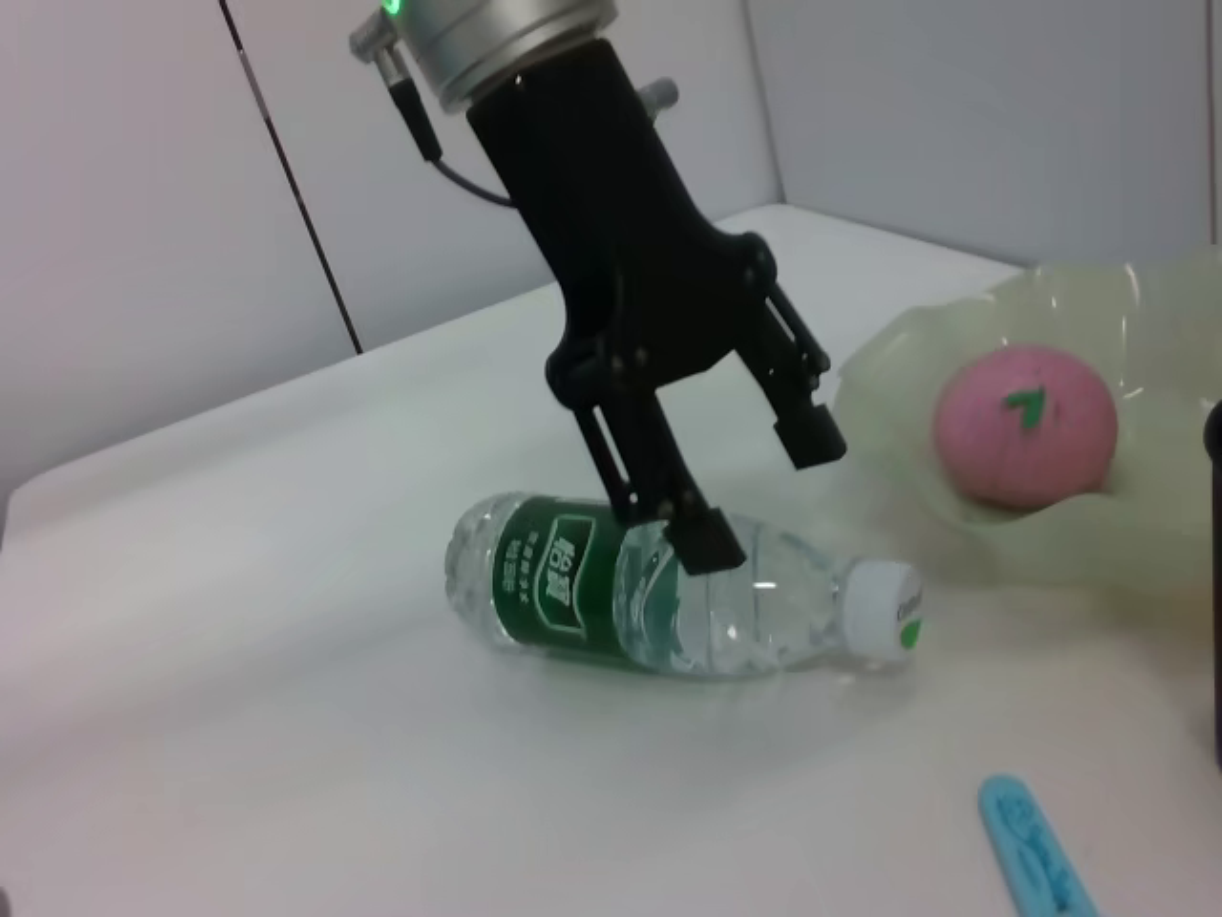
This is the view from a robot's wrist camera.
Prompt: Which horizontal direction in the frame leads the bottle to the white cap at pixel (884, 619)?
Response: right

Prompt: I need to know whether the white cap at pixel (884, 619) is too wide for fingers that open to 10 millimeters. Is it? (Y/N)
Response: Y

